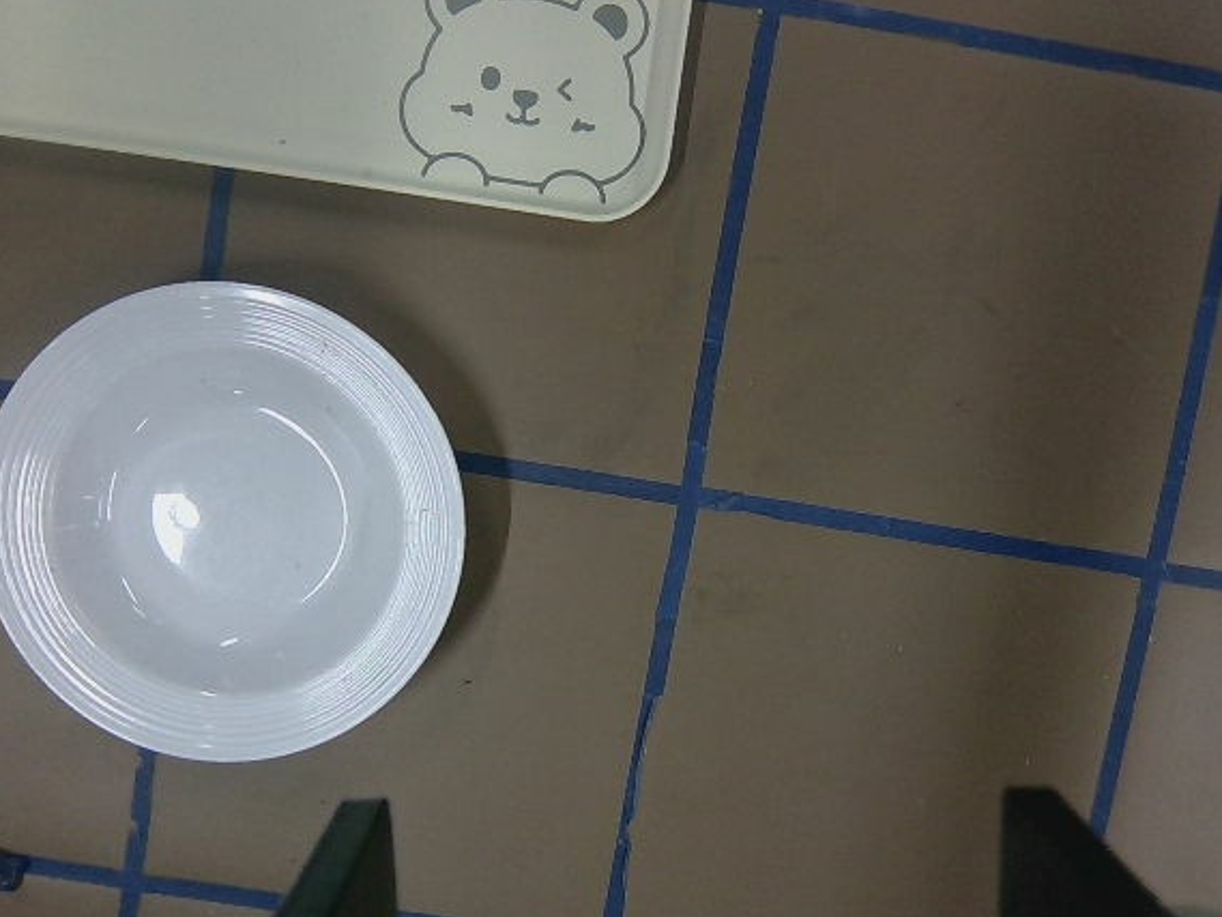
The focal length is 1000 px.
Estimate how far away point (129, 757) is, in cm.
50.1
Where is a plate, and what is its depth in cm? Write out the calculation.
Pixel: (222, 507)
Edges: (220, 282), (220, 759)
Span in the image = 759 - 282 = 477 px
Physical span ≈ 22.3 cm
Distance from the camera = focal length * physical span / span in the image = 1000 * 22.3 / 477 = 46.8 cm
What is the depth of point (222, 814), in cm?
50.5
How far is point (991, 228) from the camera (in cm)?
48.3
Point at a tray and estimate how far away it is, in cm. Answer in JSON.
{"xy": [505, 74], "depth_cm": 47.0}
